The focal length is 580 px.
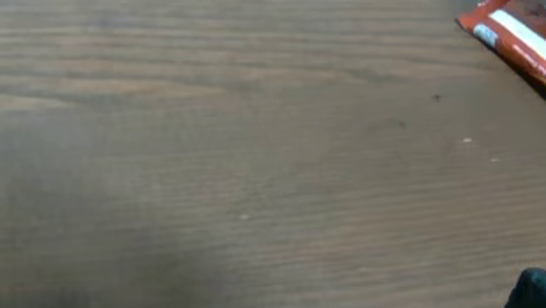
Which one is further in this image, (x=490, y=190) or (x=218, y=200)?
(x=490, y=190)

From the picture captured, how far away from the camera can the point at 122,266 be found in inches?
9.71

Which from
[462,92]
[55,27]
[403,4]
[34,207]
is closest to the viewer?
[34,207]

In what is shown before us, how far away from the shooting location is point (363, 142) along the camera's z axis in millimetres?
324

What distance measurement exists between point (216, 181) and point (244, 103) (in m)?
0.06

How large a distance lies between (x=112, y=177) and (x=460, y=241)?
0.17 m

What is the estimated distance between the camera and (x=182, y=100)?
31.8 centimetres

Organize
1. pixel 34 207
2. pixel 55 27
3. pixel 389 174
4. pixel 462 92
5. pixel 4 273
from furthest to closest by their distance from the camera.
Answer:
pixel 462 92
pixel 55 27
pixel 389 174
pixel 34 207
pixel 4 273

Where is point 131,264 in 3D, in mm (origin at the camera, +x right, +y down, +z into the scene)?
(-61, 47, 248)

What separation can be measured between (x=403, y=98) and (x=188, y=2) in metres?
0.15

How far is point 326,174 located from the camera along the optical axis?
0.993 feet

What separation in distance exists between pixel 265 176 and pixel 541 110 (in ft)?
0.63

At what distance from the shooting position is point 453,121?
0.35m

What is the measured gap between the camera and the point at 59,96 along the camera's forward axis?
30.1 centimetres

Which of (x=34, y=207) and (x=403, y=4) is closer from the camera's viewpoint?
(x=34, y=207)

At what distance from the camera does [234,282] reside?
0.831 ft

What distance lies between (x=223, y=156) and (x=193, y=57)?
0.257 feet

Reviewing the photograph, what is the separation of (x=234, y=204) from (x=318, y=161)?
55 millimetres

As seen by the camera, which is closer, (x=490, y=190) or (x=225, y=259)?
(x=225, y=259)

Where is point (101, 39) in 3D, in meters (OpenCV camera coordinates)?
(-0.104, -0.069, 0.338)

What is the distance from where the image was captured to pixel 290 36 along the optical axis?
37.4 cm

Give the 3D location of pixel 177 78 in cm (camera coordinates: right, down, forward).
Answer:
(-5.6, -4.4, 32.9)

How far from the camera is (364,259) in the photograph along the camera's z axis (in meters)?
0.27
